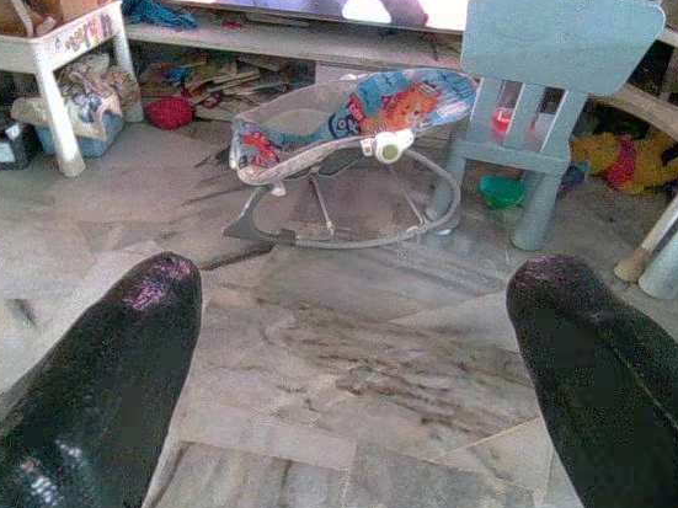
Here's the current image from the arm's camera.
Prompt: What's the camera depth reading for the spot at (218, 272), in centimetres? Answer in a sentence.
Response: The depth is 121.4 centimetres.

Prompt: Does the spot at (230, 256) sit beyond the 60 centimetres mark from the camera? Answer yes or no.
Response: Yes.

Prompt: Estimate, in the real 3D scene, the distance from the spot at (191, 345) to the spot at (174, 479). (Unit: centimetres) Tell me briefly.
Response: Roughly 85.6 centimetres in a straight line.

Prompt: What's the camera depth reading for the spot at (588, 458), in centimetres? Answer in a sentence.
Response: It's 7.8 centimetres away.

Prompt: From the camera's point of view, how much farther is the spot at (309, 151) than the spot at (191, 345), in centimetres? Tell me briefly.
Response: by 108.4 centimetres

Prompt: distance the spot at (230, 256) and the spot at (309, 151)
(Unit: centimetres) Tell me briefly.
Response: Estimated: 33.0 centimetres.

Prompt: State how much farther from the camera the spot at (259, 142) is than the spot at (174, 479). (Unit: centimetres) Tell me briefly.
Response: by 51.7 centimetres

